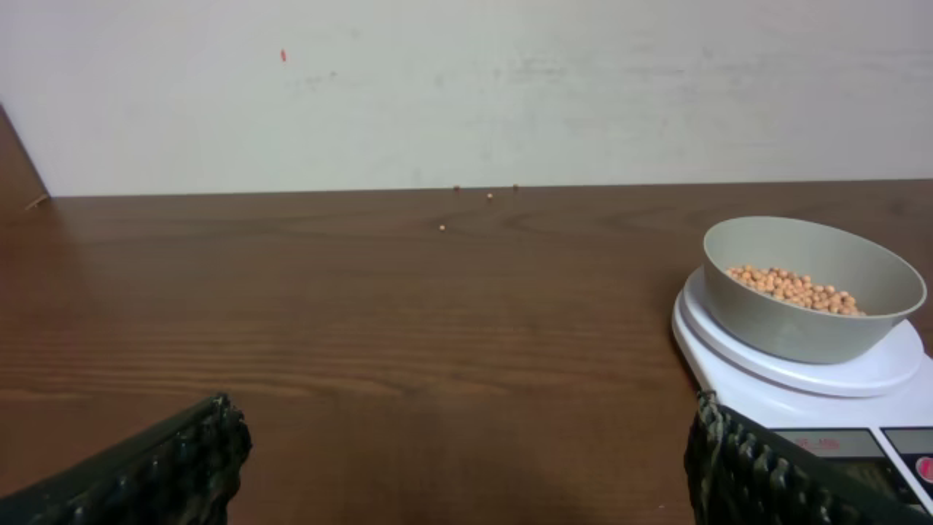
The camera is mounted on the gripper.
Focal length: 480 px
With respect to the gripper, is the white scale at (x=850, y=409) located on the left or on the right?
right
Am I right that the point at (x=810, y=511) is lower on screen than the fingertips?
yes
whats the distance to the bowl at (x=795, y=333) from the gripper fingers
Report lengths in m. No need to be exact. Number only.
0.26
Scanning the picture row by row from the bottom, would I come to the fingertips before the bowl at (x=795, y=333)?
yes
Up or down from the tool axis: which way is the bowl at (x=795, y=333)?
down
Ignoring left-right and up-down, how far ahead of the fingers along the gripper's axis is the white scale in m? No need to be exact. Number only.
0.14
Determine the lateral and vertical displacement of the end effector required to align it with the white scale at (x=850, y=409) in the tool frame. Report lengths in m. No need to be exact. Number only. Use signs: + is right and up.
0.22, -0.12
